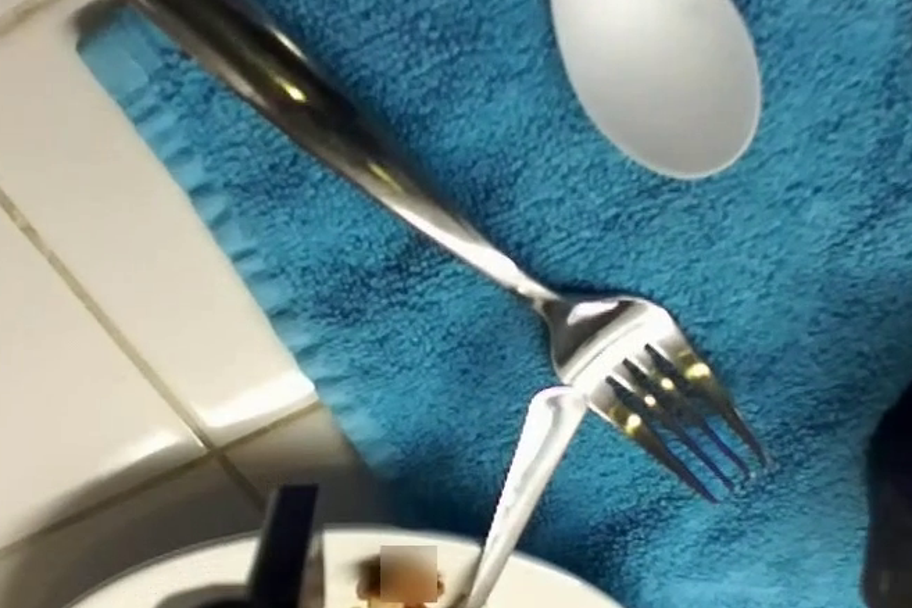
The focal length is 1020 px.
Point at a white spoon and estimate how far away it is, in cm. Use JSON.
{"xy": [651, 27], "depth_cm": 19.7}
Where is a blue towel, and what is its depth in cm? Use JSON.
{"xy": [884, 242], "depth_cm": 23.5}
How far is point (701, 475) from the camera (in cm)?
27.2
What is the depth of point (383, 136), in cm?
20.7
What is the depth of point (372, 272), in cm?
23.2
